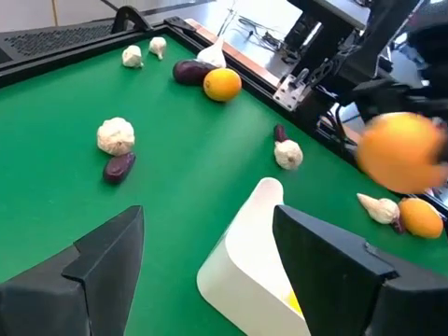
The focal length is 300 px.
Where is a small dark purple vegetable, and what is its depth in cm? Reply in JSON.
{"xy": [119, 166], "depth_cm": 34.6}
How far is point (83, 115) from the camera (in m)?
0.407
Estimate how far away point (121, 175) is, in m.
0.346
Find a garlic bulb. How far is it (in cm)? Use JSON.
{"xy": [158, 42], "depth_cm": 57.9}
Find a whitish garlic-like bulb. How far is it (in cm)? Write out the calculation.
Location: (115, 131)
Edges: (116, 118), (116, 155)
Size in pixels = 155 − 118 = 37 px
Real size ≈ 4.5 cm
Depth = focal length × real size ÷ size in pixels = 300 × 4.5 ÷ 37 = 36.5 cm
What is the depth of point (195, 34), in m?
0.708
